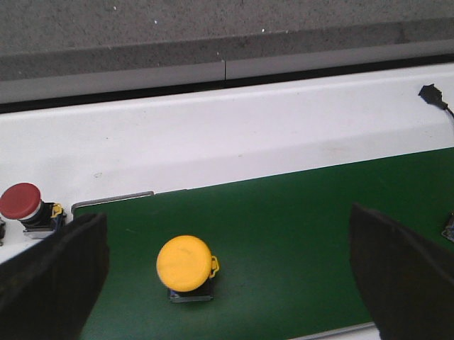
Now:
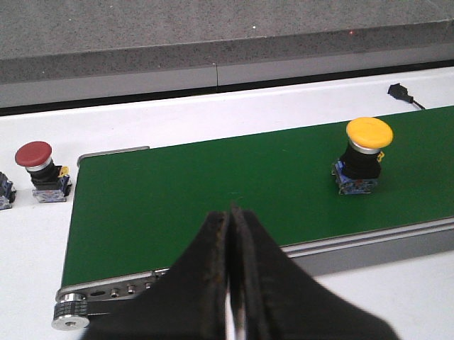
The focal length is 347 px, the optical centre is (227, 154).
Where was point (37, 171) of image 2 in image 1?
[26, 219]
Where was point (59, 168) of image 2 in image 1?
[51, 206]
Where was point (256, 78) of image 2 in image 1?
[270, 72]
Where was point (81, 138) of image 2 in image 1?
[71, 151]
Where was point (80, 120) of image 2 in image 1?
[68, 125]
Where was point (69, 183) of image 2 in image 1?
[63, 214]
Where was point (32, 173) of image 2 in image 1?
[21, 220]
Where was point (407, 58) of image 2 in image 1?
[445, 48]
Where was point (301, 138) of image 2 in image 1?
[328, 182]
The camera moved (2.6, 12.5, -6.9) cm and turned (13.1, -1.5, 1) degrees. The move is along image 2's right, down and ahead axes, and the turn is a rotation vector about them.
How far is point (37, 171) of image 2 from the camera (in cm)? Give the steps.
In image 1: (26, 219)
Lens distortion: small
Without the rotation = (26, 219) rotated by (-13.1, 1.5, -1) degrees = (26, 308)
Shift in y = 308 − 171 = 137 px
Pixels from centre = 308 − 154 = 154 px
Depth = (focal length × move down − pixels from centre × move ahead) / shift = (347 × 12.5 − 154 × (-6.9)) / 137 = (4337.5 − (-1062.6)) / 137 = 5400.1 / 137 = 39.4 cm
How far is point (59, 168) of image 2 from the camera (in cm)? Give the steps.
In image 1: (51, 206)
Lens distortion: small
Without the rotation = (51, 206) rotated by (-13.1, 1.5, -1) degrees = (53, 293)
Shift in y = 293 − 168 = 125 px
Pixels from centre = 293 − 154 = 139 px
Depth = (focal length × move down − pixels from centre × move ahead) / shift = (347 × 12.5 − 139 × (-6.9)) / 125 = (4337.5 − (-959.1)) / 125 = 5296.6 / 125 = 42.4 cm
